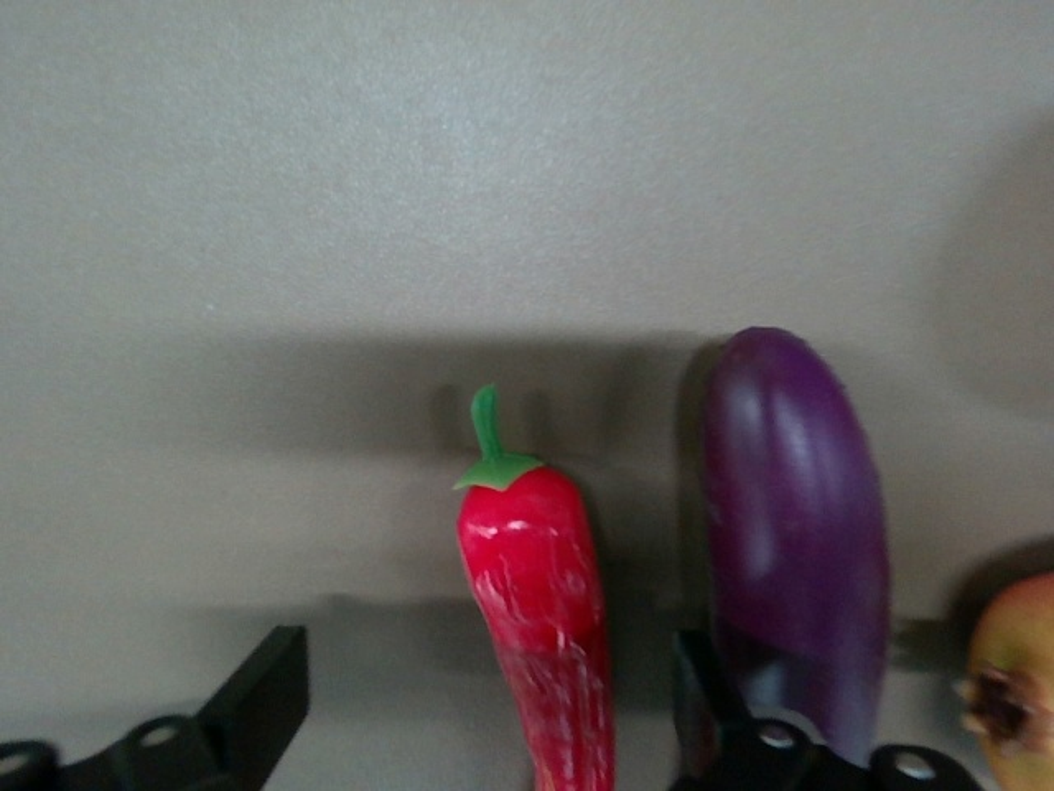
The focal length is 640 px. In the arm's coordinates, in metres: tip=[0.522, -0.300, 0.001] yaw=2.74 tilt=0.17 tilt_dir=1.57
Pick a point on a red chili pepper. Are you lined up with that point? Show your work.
Red chili pepper: at (536, 577)
Where the gripper would land: (492, 644)
Error right in the picture ≈ 0.011 m
Error up in the picture ≈ 0.026 m
Picture right, in the arm's axes = (cos(yaw), sin(yaw)) = (cos(2.74), sin(2.74)) = (-0.920, 0.391)
Picture up, in the arm's axes = (-sin(yaw), cos(yaw)) = (-0.391, -0.920)
Move = error right × picture right + error up × picture up = 0.011 × (-0.920, 0.391) + 0.026 × (-0.391, -0.920) = (-0.020, -0.020) m
Goal = tip + move = (0.522, -0.300) + (-0.020, -0.020) = (0.502, -0.320) m
Length of the move = √((-0.020)² + (-0.020)²) = 0.028 m
Lined up (within 0.02 m)? 0.028 ≥ 0.02, so no
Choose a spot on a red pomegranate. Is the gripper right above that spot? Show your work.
Red pomegranate: at (1008, 683)
Where the gripper would land: (492, 644)
Error right in the picture ≈ 0.122 m
Error up in the picture ≈ -0.003 m
Picture right, in the arm's axes = (cos(yaw), sin(yaw)) = (cos(2.74), sin(2.74)) = (-0.920, 0.391)
Picture up, in the arm's axes = (-sin(yaw), cos(yaw)) = (-0.391, -0.920)
Move = error right × picture right + error up × picture up = 0.122 × (-0.920, 0.391) + (-0.003) × (-0.391, -0.920) = (-0.111, 0.050) m
Goal = tip + move = (0.522, -0.300) + (-0.111, 0.050) = (0.411, -0.250) m
Length of the move = √((-0.111)² + 0.050²) = 0.122 m
Lined up (within 0.02 m)? 0.122 ≥ 0.02, so no
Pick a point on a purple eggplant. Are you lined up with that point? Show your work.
Purple eggplant: at (799, 546)
Where the gripper would land: (492, 644)
Error right in the picture ≈ 0.066 m
Error up in the picture ≈ 0.037 m
Picture right, in the arm's axes = (cos(yaw), sin(yaw)) = (cos(2.74), sin(2.74)) = (-0.920, 0.391)
Picture up, in the arm's axes = (-sin(yaw), cos(yaw)) = (-0.391, -0.920)
Move = error right × picture right + error up × picture up = 0.066 × (-0.920, 0.391) + 0.037 × (-0.391, -0.920) = (-0.075, -0.008) m
Goal = tip + move = (0.522, -0.300) + (-0.075, -0.008) = (0.447, -0.308) m
Length of the move = √((-0.075)² + (-0.008)²) = 0.075 m
Lined up (within 0.02 m)? 0.075 ≥ 0.02, so no
